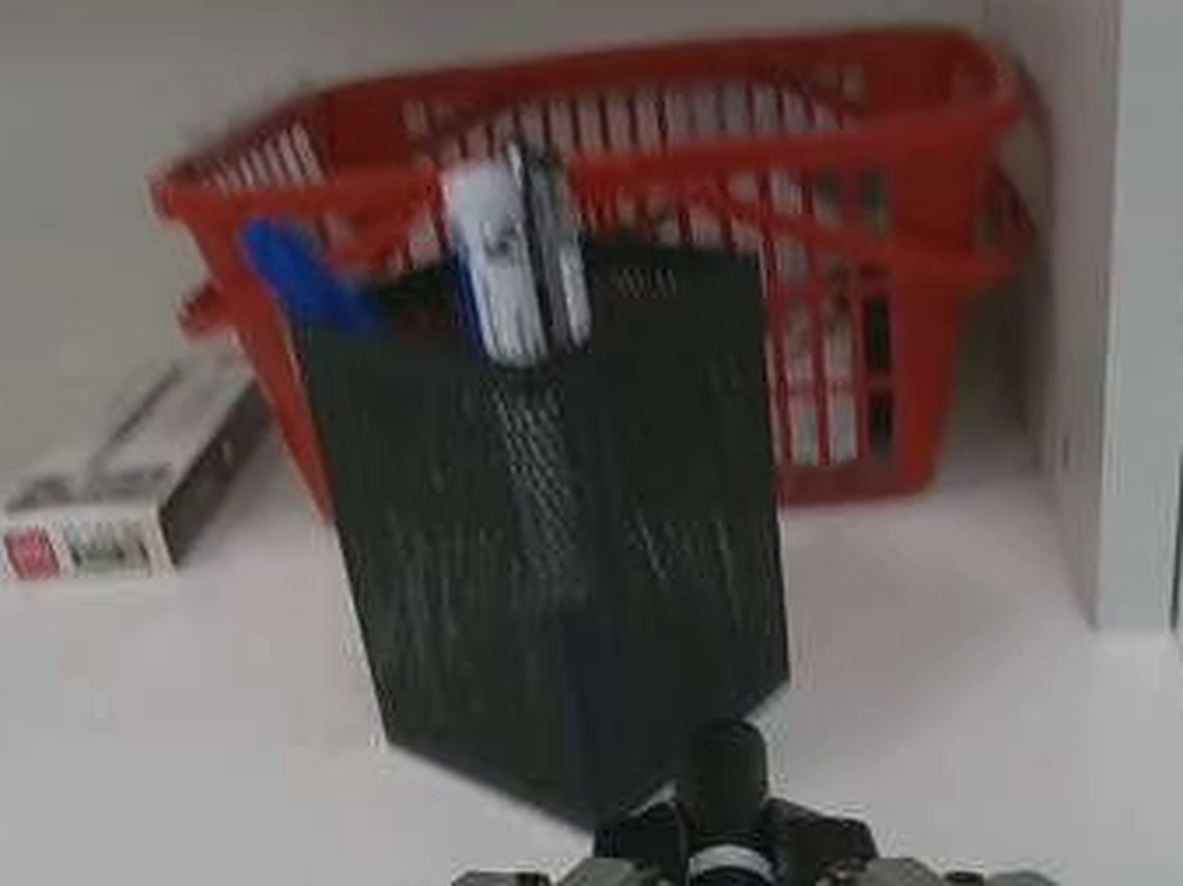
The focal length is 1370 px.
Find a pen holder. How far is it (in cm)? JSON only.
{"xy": [554, 523], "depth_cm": 25.7}
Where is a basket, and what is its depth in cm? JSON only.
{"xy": [827, 155], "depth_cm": 33.9}
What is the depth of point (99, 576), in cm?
41.7
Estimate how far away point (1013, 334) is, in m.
0.45
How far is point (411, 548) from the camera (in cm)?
28.1
